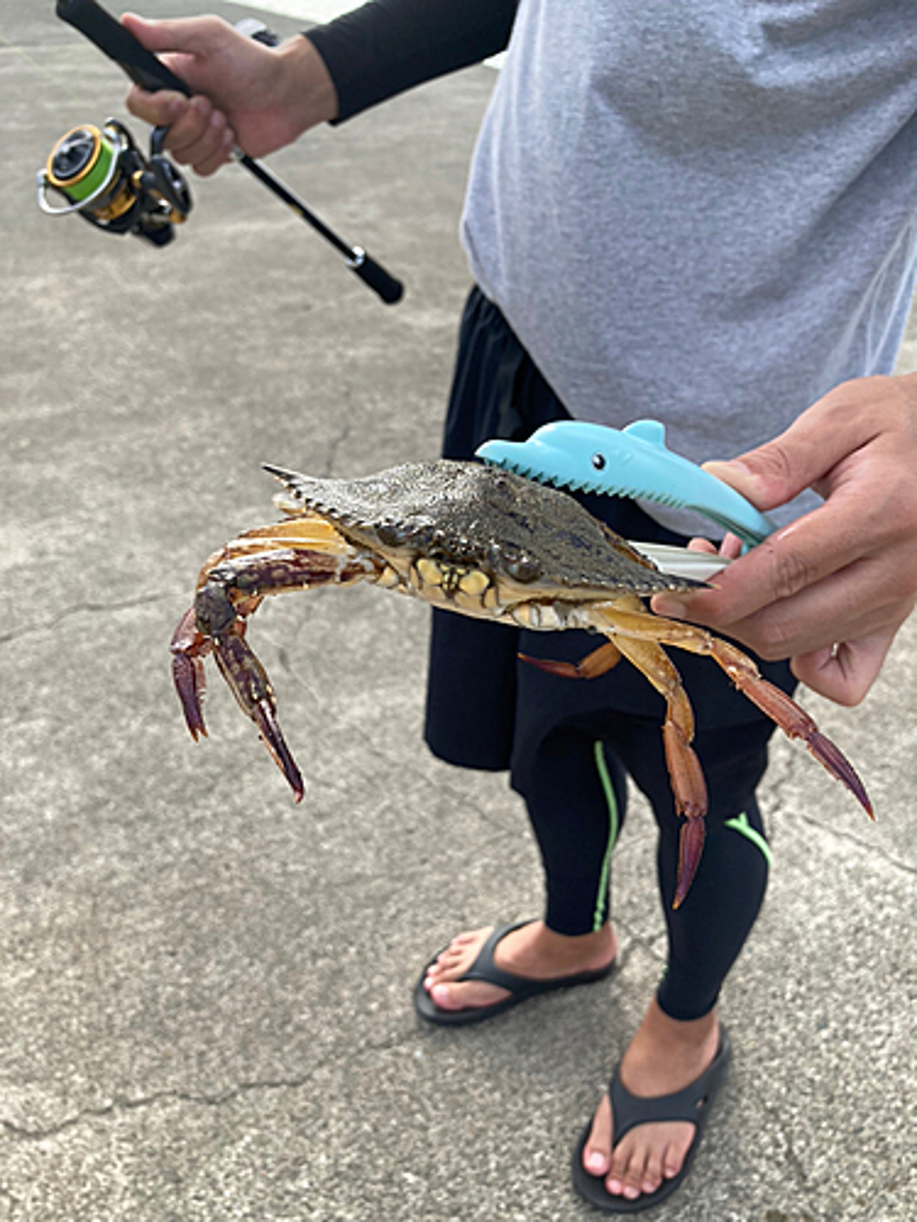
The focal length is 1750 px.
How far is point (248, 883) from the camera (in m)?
2.003
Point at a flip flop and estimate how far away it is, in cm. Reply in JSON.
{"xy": [495, 978], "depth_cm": 185.5}
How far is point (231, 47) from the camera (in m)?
1.632
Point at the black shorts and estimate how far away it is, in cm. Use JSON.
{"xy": [480, 651], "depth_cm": 159.6}
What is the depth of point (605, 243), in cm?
140.1
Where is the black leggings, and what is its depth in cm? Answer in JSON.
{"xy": [597, 712], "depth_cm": 151.1}
